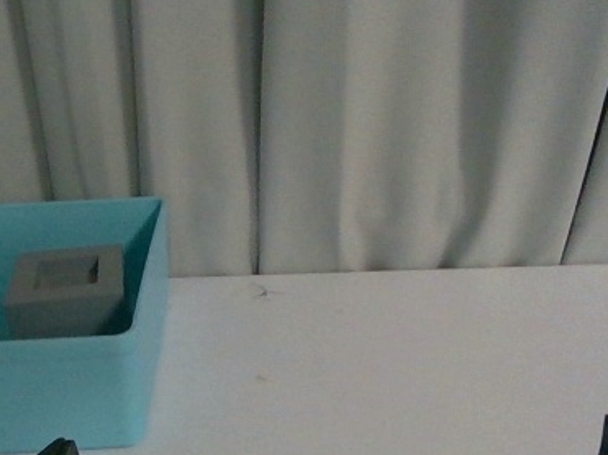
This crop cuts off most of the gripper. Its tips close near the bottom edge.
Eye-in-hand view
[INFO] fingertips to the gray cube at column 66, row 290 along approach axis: 36.1 cm
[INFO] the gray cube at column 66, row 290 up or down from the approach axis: Down
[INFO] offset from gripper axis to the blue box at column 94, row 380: Left: 11.9 cm / down: 19.3 cm
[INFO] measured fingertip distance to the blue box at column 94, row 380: 35.2 cm
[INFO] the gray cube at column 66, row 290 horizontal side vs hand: Left
